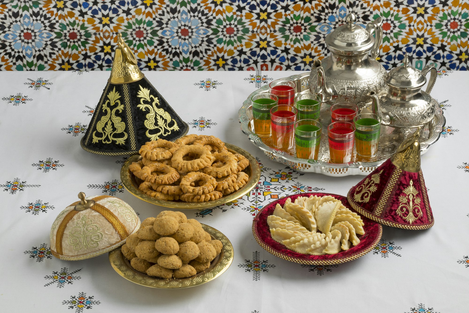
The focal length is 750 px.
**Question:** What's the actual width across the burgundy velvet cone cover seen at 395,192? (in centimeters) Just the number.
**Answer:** 16.2

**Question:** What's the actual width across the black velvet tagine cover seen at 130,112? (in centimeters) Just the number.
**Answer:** 19.0

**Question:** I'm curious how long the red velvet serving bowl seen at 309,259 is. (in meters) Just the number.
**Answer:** 0.209

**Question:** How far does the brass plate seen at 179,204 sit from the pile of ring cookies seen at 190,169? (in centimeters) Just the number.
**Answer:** 8.3

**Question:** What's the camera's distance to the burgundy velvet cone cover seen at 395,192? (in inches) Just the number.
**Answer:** 51.0

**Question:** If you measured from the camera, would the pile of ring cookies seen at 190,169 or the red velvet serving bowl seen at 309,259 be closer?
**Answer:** red velvet serving bowl

